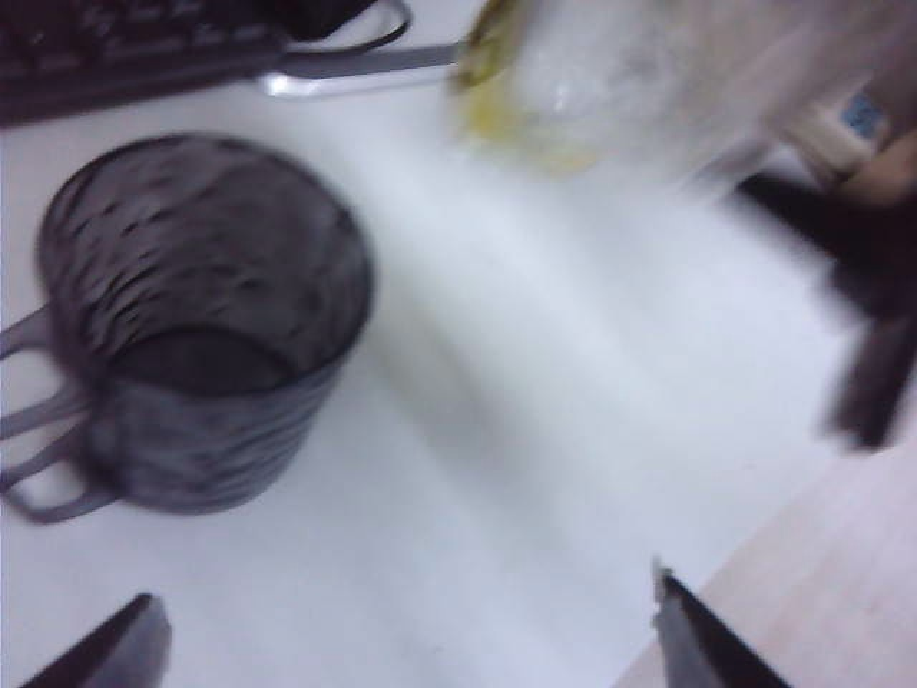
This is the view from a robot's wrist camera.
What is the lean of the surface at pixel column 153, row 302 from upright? 4°.
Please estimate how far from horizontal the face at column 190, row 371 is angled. 2°.
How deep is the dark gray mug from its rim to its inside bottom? 0.091 m.
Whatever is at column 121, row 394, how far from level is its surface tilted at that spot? 90°.
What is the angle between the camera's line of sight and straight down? 37°.
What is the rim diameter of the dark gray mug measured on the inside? 0.077 m.
